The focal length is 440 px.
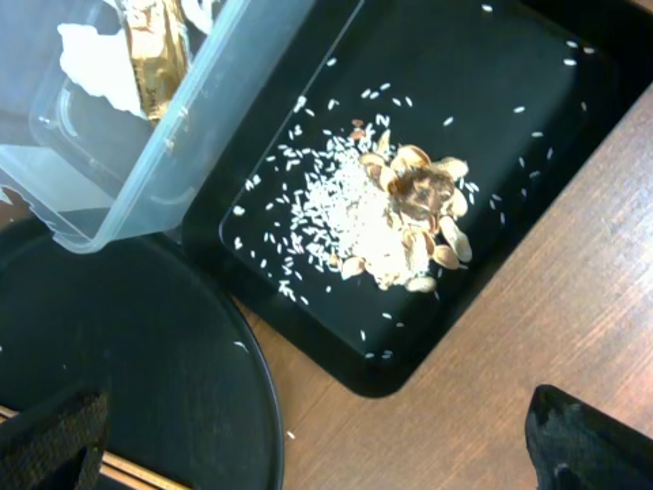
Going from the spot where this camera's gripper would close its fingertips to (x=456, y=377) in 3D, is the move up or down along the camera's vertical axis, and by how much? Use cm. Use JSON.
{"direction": "down", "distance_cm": 5.8}

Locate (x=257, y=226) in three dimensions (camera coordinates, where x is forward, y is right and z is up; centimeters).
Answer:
(33.5, -5.2, 1.4)

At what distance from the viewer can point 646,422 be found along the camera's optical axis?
28.2 centimetres

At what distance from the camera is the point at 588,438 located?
0.074 meters

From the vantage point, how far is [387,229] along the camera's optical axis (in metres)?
0.309

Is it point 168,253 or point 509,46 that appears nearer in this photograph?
point 509,46

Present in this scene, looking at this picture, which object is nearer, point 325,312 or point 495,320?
point 495,320

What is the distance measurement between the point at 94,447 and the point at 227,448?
0.296m

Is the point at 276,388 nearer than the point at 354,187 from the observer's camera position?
No

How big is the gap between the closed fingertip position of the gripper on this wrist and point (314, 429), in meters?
0.268

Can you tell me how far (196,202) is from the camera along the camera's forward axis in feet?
1.107

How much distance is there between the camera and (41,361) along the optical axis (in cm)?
40.0

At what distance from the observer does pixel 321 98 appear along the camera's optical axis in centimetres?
31.6

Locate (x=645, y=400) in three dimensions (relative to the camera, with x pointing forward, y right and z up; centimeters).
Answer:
(28.2, 20.1, -9.8)

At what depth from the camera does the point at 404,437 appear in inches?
12.70

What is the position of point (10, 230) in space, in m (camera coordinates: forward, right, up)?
(0.395, -0.291, 0.013)

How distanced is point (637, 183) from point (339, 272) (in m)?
0.197

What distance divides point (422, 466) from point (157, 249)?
0.262 m

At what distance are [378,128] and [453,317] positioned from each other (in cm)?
13.9

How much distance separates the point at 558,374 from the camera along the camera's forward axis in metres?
0.293

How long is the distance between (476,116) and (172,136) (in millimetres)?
194

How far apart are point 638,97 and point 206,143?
0.888ft

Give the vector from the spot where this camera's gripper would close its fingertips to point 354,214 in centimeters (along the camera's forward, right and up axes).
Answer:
(22.0, 2.2, 5.6)

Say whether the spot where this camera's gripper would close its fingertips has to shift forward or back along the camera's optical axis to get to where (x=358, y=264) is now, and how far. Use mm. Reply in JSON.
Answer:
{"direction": "forward", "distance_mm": 223}

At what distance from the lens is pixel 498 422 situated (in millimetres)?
305
